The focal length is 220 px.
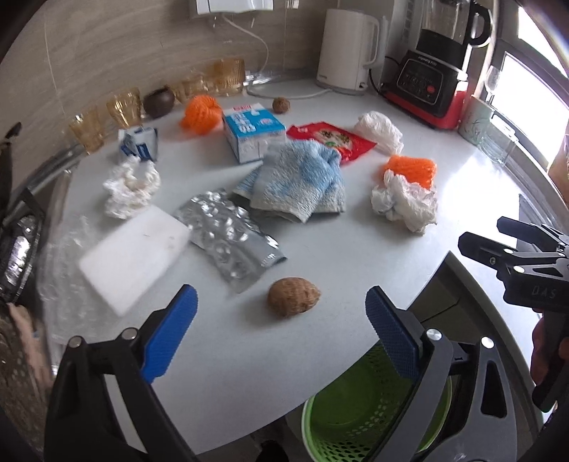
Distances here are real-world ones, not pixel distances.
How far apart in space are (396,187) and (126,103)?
470mm

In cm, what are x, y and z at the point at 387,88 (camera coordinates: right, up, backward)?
(30.1, 40.6, -47.0)

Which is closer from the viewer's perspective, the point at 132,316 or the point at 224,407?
the point at 224,407

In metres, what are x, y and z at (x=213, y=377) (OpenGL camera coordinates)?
(-0.049, -0.106, -0.128)

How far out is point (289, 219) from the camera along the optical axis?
7.79 inches

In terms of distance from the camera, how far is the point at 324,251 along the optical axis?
0.197 metres

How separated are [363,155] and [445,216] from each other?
0.147 m

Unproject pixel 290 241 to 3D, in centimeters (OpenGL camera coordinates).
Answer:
(0.8, -0.9, -20.2)

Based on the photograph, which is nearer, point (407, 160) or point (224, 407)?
point (224, 407)

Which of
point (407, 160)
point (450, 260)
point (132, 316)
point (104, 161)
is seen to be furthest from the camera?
point (104, 161)

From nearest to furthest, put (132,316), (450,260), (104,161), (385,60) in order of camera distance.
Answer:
(132,316) < (450,260) < (104,161) < (385,60)

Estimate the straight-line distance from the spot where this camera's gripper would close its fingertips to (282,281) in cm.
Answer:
2.4

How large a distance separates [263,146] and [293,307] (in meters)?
0.197

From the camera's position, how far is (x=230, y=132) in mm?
262

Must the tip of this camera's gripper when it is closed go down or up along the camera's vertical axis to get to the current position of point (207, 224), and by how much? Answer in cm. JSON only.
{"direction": "up", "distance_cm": 4.1}

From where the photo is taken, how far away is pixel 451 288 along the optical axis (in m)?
0.219

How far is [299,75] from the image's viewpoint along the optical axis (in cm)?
54.3

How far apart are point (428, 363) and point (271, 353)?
117mm

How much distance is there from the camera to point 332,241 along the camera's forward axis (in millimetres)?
203

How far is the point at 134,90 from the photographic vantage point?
0.293 metres

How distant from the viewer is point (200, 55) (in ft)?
1.193

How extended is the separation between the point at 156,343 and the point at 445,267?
0.289 metres

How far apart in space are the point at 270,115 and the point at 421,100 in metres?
0.412

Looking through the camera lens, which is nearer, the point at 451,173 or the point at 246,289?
the point at 246,289

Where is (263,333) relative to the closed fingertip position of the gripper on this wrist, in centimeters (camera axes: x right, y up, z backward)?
(-1.3, -4.1, -2.1)

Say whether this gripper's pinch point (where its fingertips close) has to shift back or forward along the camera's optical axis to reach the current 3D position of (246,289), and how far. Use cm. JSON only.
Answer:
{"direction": "forward", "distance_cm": 4.2}

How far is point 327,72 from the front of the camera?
0.457 meters
